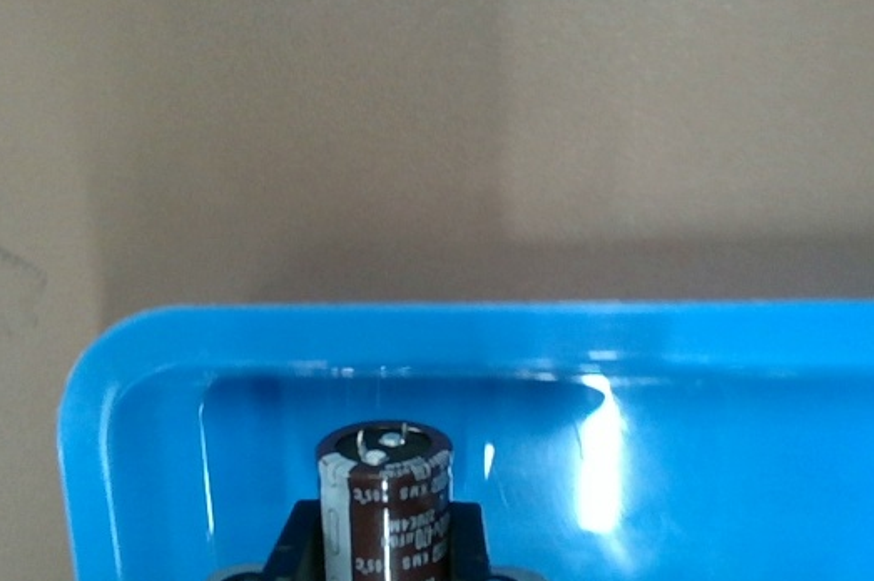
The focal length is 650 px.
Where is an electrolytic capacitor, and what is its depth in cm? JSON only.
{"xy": [386, 543], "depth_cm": 13.1}
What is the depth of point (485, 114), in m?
0.164
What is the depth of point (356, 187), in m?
0.171
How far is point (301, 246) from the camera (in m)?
0.176
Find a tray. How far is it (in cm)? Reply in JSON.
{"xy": [137, 363], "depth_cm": 15.2}
